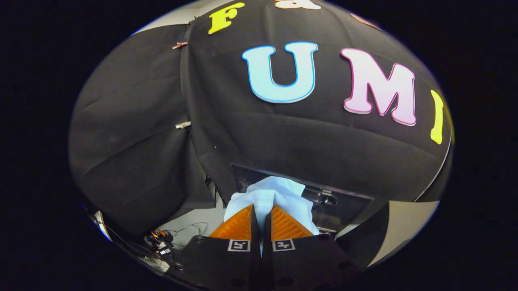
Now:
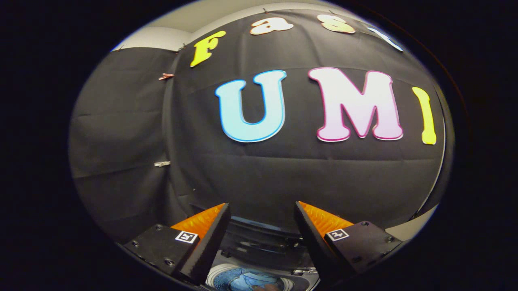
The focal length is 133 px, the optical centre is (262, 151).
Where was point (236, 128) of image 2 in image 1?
[265, 89]
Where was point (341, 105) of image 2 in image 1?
[368, 84]
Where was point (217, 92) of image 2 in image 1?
[243, 56]
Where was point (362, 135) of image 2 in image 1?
[382, 113]
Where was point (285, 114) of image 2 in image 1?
[315, 82]
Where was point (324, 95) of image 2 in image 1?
[354, 72]
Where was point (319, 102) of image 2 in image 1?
[348, 76]
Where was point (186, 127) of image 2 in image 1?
[209, 88]
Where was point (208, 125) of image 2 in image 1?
[234, 86]
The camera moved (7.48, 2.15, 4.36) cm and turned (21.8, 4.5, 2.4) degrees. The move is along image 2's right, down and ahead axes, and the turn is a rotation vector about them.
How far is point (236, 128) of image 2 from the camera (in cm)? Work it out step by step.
Match in image 1: (265, 89)
Lens distortion: too large to triangulate
Depth ≈ 55.8 cm
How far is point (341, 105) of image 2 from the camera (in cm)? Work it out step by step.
Match in image 1: (368, 84)
Lens distortion: too large to triangulate
Depth ≈ 37.6 cm
